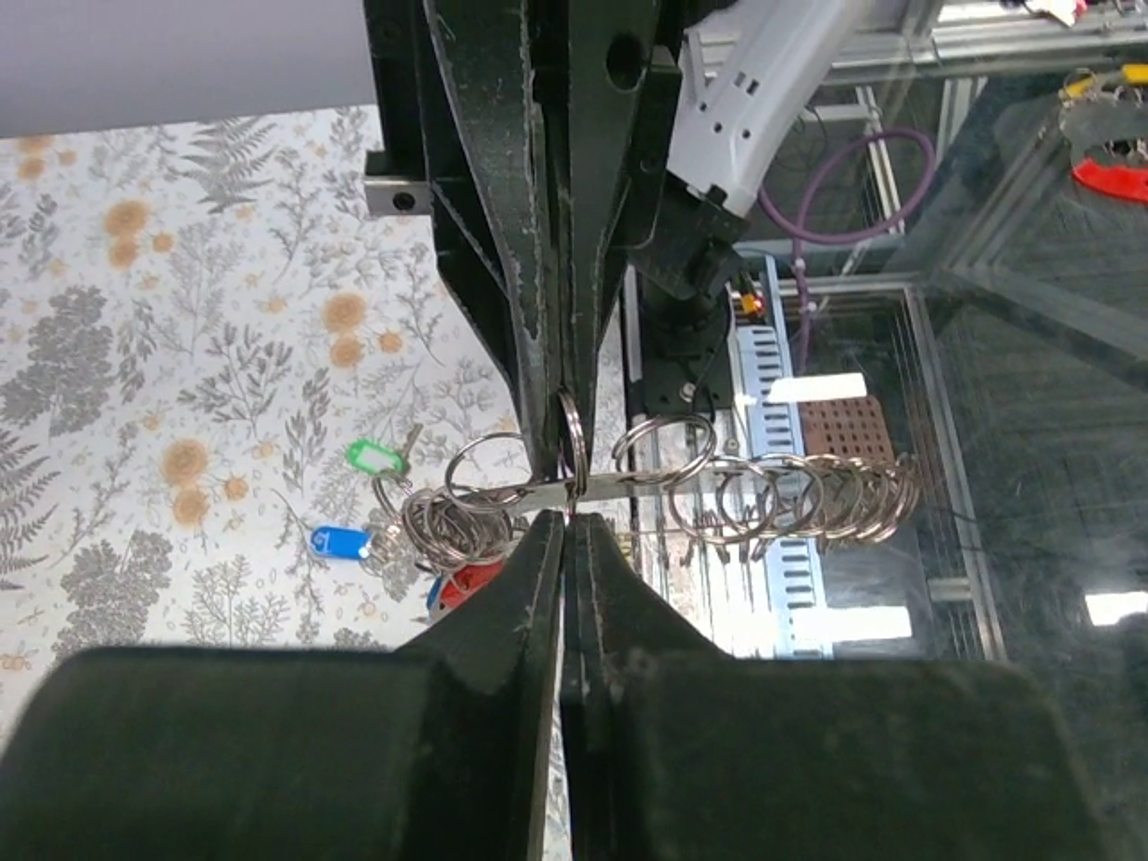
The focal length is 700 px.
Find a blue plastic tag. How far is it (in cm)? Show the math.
Location: (332, 542)
Opposite edges: (310, 540), (367, 546)
Size in pixels = √((367 − 310)² + (546 − 540)²) = 57 px
Actual size ≈ 4.4 cm
Depth = focal length × actual size ÷ size in pixels = 700 × 4.4 ÷ 57 = 54.0 cm
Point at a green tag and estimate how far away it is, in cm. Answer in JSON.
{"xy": [368, 456], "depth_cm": 55.9}
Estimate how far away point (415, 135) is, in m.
0.179
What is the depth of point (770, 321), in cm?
57.8
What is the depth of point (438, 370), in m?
0.585
